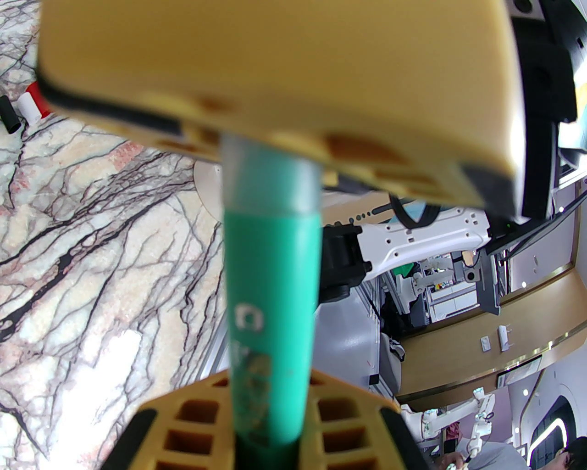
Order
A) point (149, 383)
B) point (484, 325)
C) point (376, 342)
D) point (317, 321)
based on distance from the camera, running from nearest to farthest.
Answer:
1. point (149, 383)
2. point (317, 321)
3. point (376, 342)
4. point (484, 325)

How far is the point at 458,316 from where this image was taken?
2753mm

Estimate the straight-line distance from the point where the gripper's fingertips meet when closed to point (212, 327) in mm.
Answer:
248

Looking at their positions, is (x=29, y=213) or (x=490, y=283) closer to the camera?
(x=29, y=213)

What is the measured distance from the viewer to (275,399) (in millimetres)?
46

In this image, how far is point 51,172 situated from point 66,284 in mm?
100

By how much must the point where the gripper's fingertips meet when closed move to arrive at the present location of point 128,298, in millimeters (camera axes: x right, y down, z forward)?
(-119, 19, 157)

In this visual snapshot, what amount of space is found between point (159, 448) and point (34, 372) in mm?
187

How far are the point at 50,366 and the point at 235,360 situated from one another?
0.209m

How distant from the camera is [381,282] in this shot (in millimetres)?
1135

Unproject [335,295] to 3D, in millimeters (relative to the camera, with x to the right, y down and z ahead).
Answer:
(80, 82, 348)

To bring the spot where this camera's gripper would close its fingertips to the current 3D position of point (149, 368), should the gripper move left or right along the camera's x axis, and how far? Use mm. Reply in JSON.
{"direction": "left", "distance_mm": 100}

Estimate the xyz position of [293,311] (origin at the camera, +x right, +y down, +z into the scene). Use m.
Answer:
(0.004, 0.012, 0.043)

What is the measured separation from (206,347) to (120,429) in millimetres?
138

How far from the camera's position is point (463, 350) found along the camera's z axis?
2412 millimetres

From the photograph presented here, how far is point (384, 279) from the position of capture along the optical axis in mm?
1168

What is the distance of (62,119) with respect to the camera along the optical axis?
0.236 meters

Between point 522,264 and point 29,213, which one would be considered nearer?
point 29,213

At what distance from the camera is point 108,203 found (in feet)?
0.866

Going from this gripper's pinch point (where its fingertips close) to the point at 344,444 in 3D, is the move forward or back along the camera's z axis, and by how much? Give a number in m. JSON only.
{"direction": "back", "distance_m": 0.035}

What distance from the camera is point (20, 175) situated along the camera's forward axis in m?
0.187

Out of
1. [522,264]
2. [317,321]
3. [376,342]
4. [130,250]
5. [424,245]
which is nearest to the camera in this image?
[130,250]

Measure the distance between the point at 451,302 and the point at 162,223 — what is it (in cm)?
400.9

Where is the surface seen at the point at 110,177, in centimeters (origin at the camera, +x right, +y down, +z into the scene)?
(-15.7, -4.8, 27.5)

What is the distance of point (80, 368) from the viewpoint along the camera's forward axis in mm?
182

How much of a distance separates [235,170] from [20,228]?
23.4 cm

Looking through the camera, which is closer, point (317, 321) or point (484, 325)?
point (317, 321)
